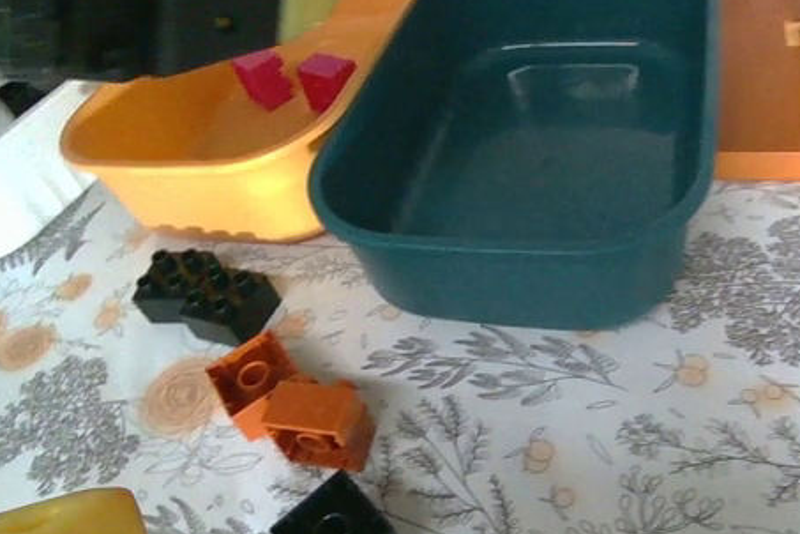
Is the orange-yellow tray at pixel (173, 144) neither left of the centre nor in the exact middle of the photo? No.
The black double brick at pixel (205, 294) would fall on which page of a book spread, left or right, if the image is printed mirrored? Right.
